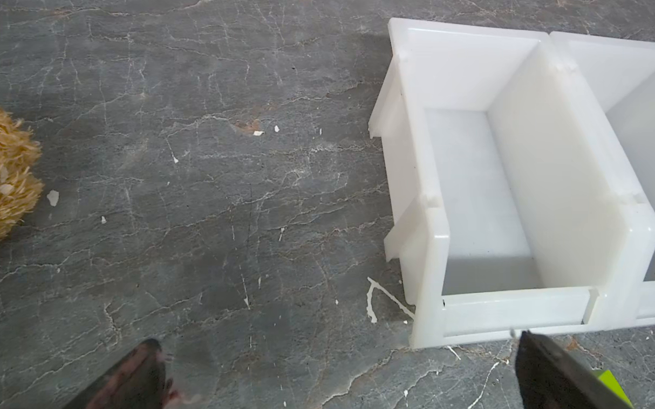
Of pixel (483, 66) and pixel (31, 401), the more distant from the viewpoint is pixel (483, 66).
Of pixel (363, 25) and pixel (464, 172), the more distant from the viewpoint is pixel (363, 25).
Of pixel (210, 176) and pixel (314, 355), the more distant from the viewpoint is pixel (210, 176).
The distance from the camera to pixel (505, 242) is 10.2 in.
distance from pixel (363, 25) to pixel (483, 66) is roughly 5.1 in
